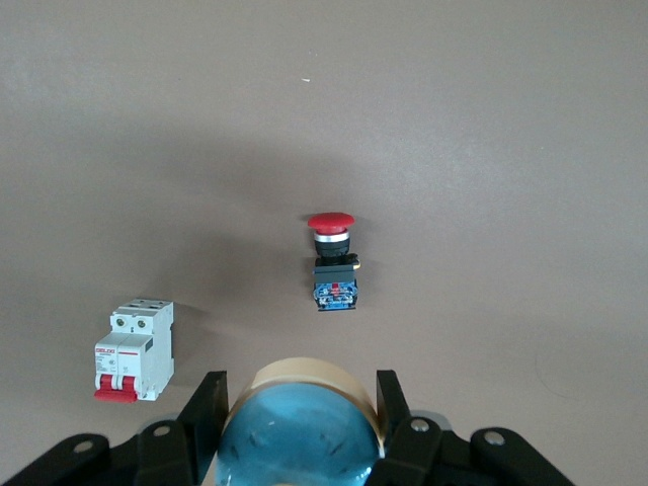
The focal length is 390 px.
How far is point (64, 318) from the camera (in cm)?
36.2
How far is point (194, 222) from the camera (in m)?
0.34
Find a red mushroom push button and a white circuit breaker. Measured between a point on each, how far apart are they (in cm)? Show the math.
Red mushroom push button: at (334, 265), depth ≈ 32.0 cm
White circuit breaker: at (135, 347), depth ≈ 30.0 cm
Gap in the image plane ≈ 16.6 cm
Depth gap = 32.0 - 30.0 = 2.0 cm
Distance = √(gap in the image plane² + depth gap²) = √(16.6² + 2.0²) = 16.7 cm
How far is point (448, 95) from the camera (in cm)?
31.8
